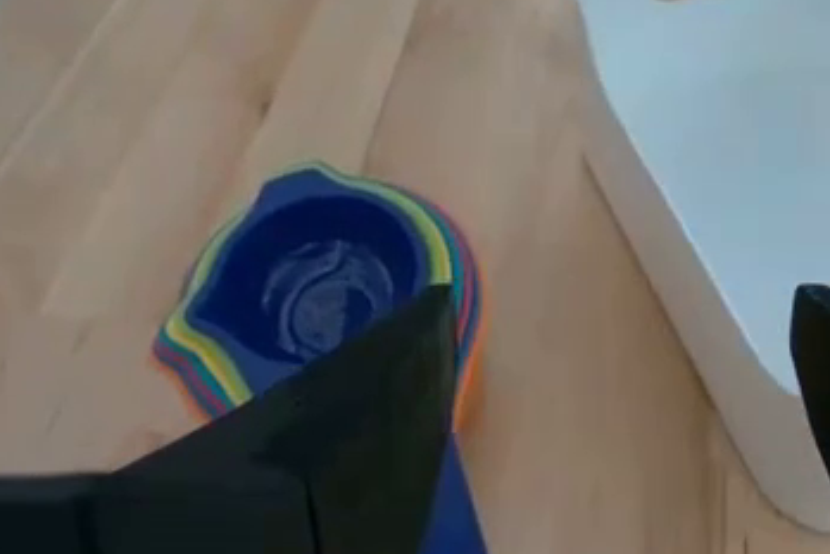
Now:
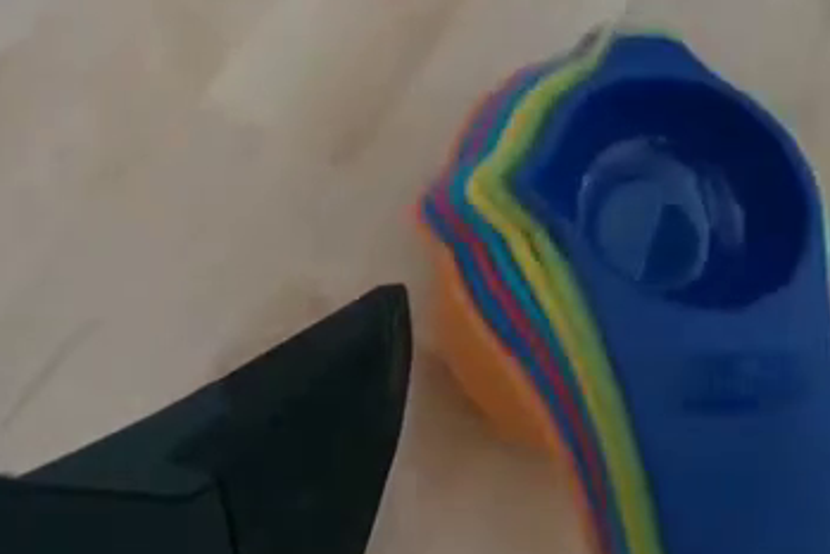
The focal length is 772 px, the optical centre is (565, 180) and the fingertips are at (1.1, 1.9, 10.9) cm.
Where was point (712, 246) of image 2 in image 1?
[377, 307]
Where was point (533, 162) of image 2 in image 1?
[200, 298]
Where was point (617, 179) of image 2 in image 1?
[305, 283]
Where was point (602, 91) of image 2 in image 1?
[257, 226]
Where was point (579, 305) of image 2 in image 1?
[247, 389]
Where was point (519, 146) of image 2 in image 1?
[198, 287]
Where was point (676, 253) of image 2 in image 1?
[356, 321]
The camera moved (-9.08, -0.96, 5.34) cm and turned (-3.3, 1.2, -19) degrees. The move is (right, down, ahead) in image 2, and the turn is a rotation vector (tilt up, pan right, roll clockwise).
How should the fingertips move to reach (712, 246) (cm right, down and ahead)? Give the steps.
Same point in image 1: (377, 307)
Lens distortion: small
Without the rotation = (377, 307) rotated by (3.3, -1.2, 19) degrees = (337, 193)
Parallax in x = 337 - 712 = -375 px
Pixels from centre = 337 - 565 = -228 px
Depth = (focal length · move right - pixels from centre · move ahead) / parallax = (772 · (-9.08) - (-228) · 5.34) / (-375) = (-7009.76 - (-1217.52)) / (-375) = -5792.24 / (-375) = 15.4 cm
Right of the camera = (x - centre x) · depth / focal length = (712 - 565) · 15.4 / 772 = 2.9 cm
Down from the camera = (y - centre y) · depth / focal length = (246 - 180) · 15.4 / 772 = 1.3 cm
Offset = (right, down, depth) - fingertips = (2.9, 1.3, 15.4) - (1.1, 1.9, 10.9) = (1.8, -0.6, 4.5) cm
Between the fingers? no
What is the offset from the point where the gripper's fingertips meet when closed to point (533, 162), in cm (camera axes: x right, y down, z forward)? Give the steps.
Same point in image 1: (200, 298)
Lens distortion: small
Without the rotation = (200, 298) rotated by (3.3, -1.2, 19) degrees = (170, 126)
Parallax in x = 170 - 533 = -363 px
Pixels from centre = 170 - 565 = -395 px
Depth = (focal length · move right - pixels from centre · move ahead) / parallax = (772 · (-9.08) - (-395) · 5.34) / (-363) = (-7009.76 - (-2109.3)) / (-363) = -4900.46 / (-363) = 13.5 cm
Right of the camera = (x - centre x) · depth / focal length = (533 - 565) · 13.5 / 772 = -0.6 cm
Down from the camera = (y - centre y) · depth / focal length = (162 - 180) · 13.5 / 772 = -0.3 cm
Offset = (right, down, depth) - fingertips = (-0.6, -0.3, 13.5) - (1.1, 1.9, 10.9) = (-1.7, -2.2, 2.6) cm
Between the fingers? no
